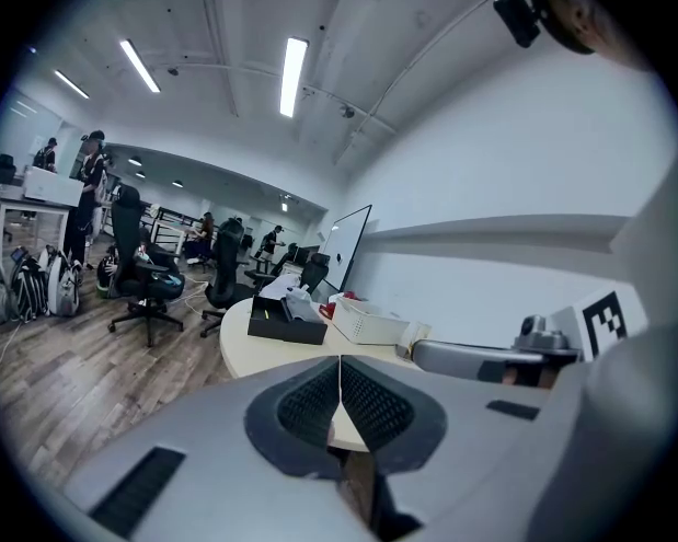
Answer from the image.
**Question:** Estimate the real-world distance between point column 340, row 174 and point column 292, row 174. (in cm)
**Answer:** 97.5 cm

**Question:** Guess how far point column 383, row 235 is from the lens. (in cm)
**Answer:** 152.6 cm

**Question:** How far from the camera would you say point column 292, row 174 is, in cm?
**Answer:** 294.1 cm

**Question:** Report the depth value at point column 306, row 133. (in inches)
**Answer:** 101.0 in

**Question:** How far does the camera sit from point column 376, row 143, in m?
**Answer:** 2.132 m

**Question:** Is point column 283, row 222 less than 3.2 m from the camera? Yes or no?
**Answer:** No

